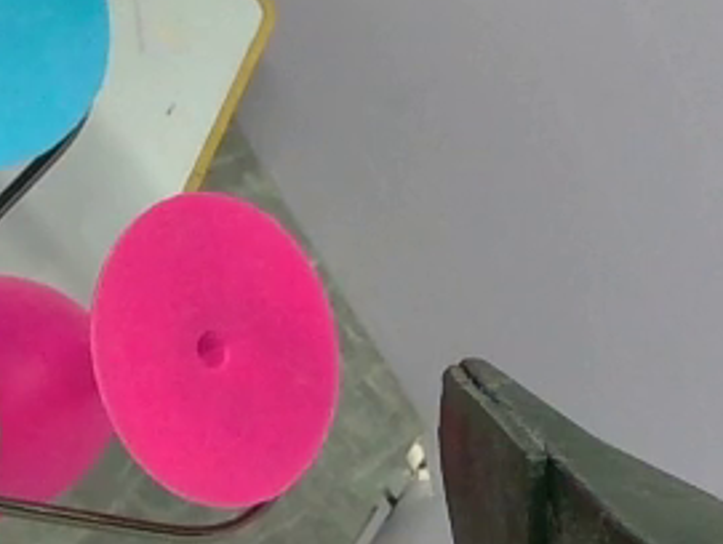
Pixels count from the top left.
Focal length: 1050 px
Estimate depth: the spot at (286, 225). 0.746 meters
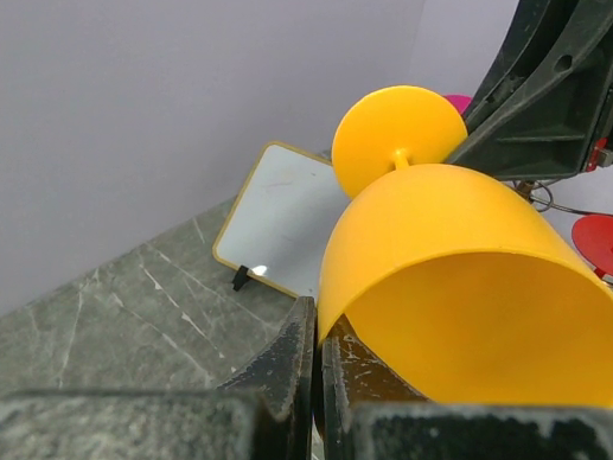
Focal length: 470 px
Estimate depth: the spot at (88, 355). 0.623 meters
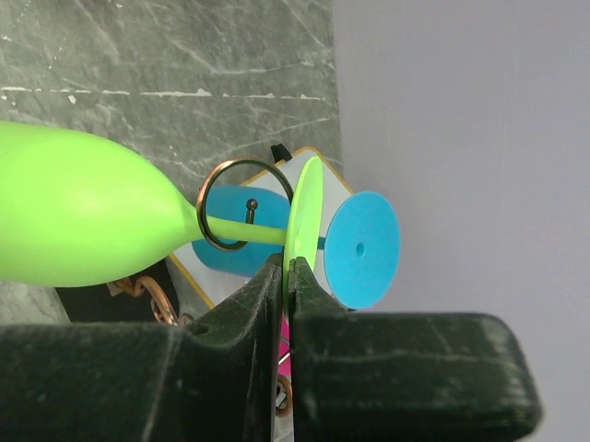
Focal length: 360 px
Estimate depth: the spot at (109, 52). 0.424 meters
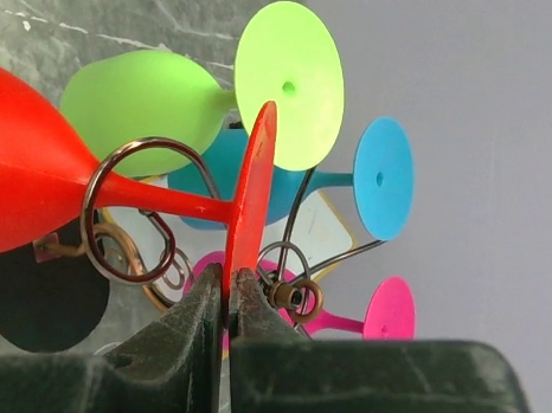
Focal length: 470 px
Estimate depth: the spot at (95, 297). 0.487 meters
